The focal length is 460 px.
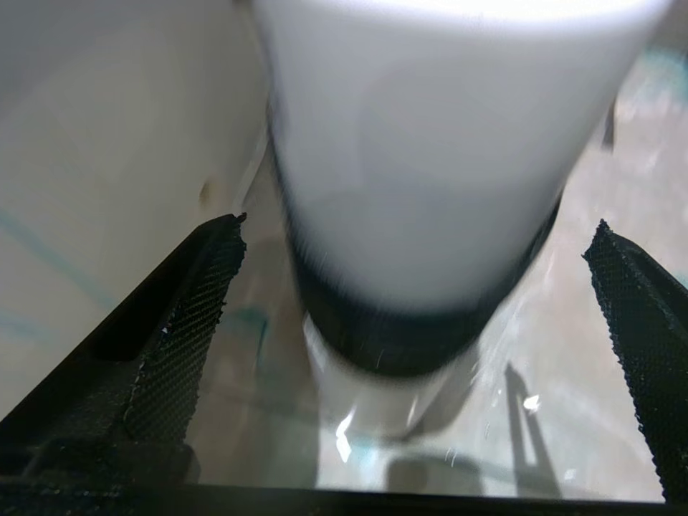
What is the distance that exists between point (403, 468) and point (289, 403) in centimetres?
6.4

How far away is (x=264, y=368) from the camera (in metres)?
0.241

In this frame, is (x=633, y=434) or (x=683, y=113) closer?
(x=633, y=434)

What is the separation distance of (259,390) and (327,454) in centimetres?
4.7

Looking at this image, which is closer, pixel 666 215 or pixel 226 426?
pixel 226 426

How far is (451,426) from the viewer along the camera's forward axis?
22.6cm

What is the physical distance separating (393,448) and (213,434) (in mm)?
87

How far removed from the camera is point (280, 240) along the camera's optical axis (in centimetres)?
27.6

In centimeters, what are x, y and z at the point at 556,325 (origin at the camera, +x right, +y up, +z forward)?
(12.0, -3.8, 25.1)

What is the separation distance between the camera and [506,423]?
0.226 meters

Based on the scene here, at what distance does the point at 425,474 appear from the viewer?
216mm

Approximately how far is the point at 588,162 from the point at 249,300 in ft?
0.817

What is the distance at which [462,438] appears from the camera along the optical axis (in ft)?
0.732

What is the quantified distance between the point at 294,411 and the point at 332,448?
1.03 inches

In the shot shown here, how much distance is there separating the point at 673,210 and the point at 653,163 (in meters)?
0.041

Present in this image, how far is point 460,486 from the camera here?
213mm

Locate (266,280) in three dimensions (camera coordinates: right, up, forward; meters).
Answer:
(-0.044, -0.013, 0.265)

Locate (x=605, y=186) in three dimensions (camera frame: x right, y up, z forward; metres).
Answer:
(0.181, 0.049, 0.306)

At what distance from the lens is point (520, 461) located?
21.7cm

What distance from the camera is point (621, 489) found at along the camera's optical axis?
209mm
